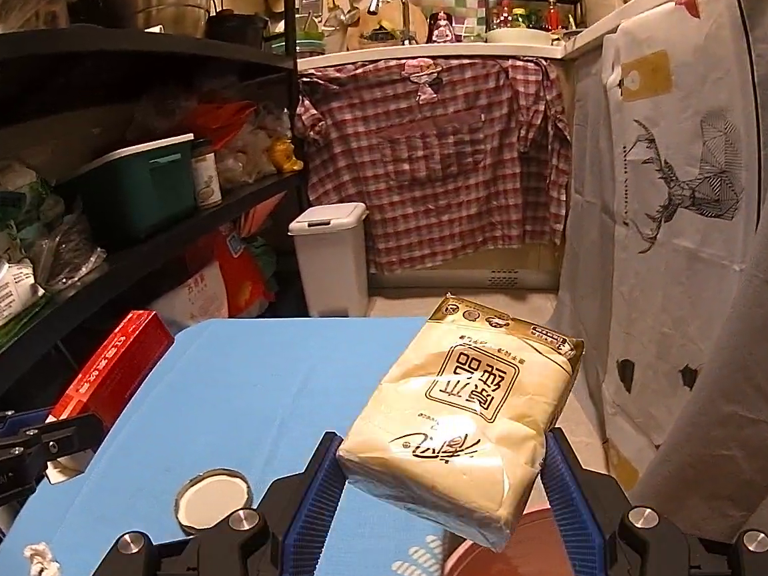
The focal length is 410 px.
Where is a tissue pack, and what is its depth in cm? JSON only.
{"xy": [466, 414], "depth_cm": 11.6}
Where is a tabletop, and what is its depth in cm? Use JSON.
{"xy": [283, 384], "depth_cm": 47.2}
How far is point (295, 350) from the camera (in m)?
0.54
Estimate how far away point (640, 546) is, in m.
0.07
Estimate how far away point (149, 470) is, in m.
0.34
